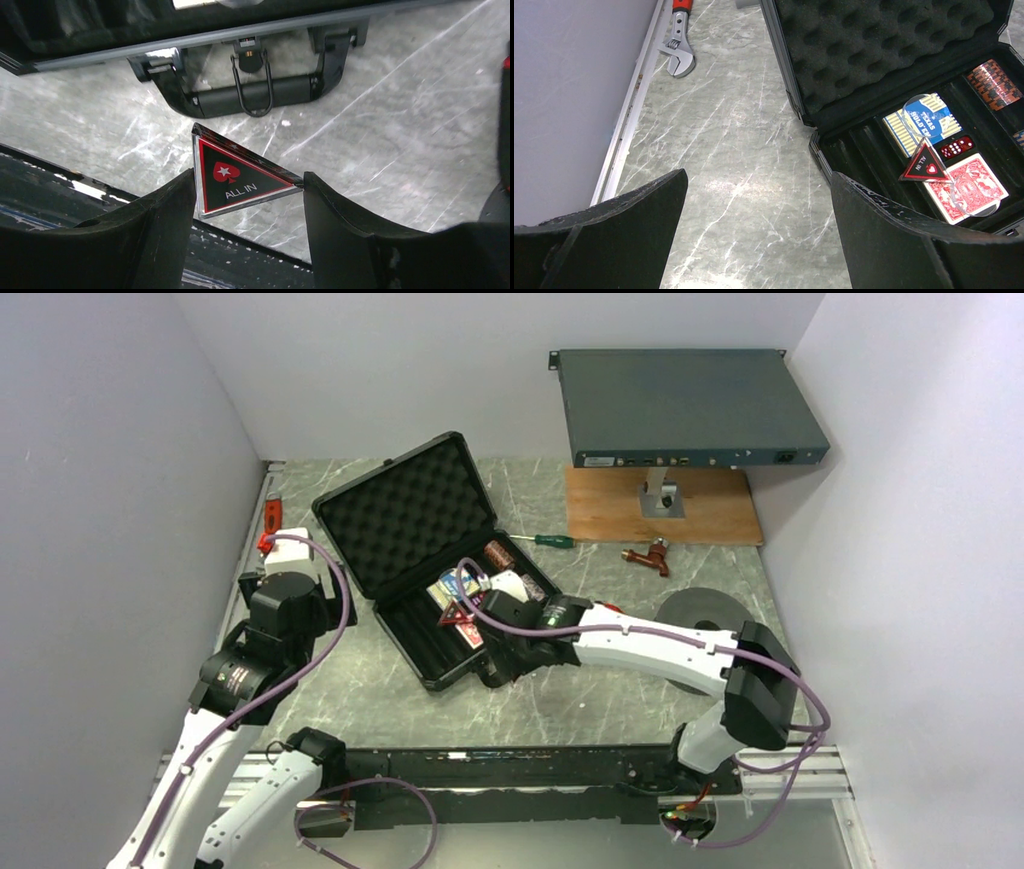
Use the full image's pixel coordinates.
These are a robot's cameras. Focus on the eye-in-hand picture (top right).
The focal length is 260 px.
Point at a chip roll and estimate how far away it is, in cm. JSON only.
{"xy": [995, 81], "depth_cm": 36.1}
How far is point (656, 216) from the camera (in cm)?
10.9
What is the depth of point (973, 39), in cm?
36.4
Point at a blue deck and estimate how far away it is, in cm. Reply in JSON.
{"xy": [929, 120], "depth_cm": 36.3}
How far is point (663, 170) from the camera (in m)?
0.398
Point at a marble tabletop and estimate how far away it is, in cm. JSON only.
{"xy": [725, 150], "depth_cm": 40.0}
